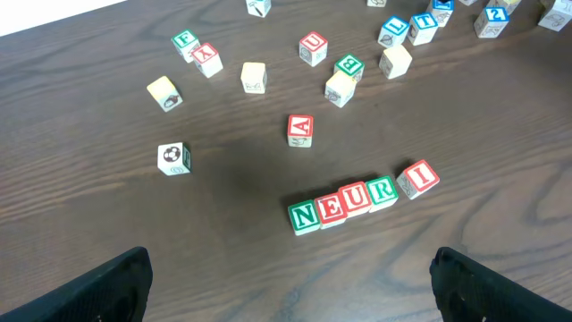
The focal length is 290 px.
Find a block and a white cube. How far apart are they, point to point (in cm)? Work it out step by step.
Block: at (417, 178), depth: about 32.4 cm
White cube: at (391, 37), depth: about 41.7 cm
Gap across the image: about 19.9 cm
Depth gap = 41.7 - 32.4 = 9.3 cm
Total distance = sqrt(gap across the image^2 + depth gap^2) = sqrt(19.9^2 + 9.3^2) = 22.0 cm
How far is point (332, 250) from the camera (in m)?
0.328
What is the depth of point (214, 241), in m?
0.337
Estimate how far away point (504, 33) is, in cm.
44.2
